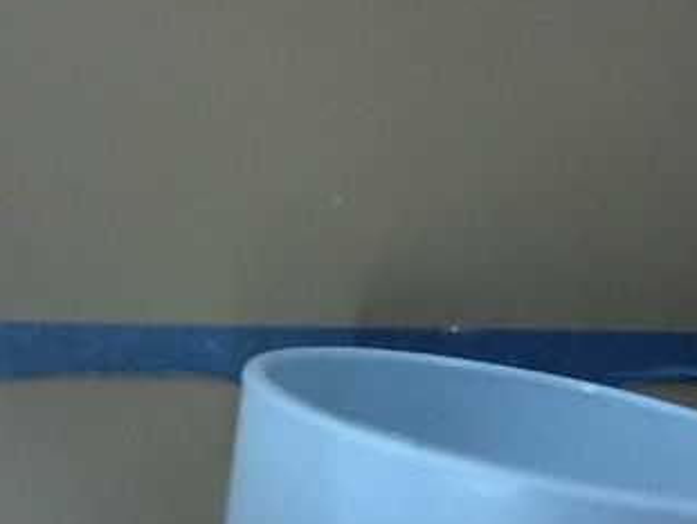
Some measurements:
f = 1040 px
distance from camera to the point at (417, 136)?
I'd say 18.2 cm.
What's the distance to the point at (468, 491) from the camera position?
About 11.1 cm from the camera.
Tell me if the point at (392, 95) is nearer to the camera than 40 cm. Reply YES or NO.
YES
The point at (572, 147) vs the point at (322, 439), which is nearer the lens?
The point at (322, 439), it seems.
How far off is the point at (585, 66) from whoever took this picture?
The point at (585, 66) sits about 18.4 cm away.
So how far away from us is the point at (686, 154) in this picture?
Depth: 18.5 cm.
